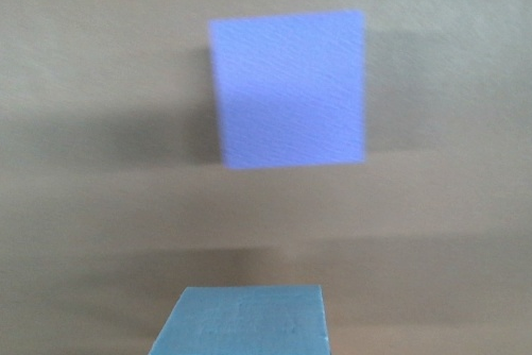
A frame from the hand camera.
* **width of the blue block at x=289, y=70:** 5.8 cm
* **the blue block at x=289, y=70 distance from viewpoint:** 15.9 cm
